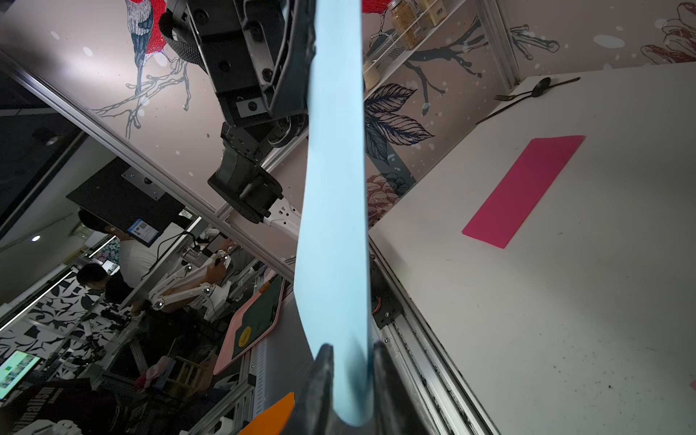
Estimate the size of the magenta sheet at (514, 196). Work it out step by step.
Actual size ≈ 29.8 cm
Endpoints: (482, 240), (558, 137)
Apparent size = sqrt((558 - 482)^2 + (240 - 137)^2) = 128 px
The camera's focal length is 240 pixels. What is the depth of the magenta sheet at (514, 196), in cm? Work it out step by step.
Depth = focal length * actual size / apparent size = 240 * 29.8 / 128 = 55.9 cm
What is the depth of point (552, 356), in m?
0.344
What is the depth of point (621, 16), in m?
0.545
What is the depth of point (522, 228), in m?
0.488
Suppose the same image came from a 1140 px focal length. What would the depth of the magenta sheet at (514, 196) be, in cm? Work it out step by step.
Depth = focal length * actual size / apparent size = 1140 * 29.8 / 128 = 265.4 cm
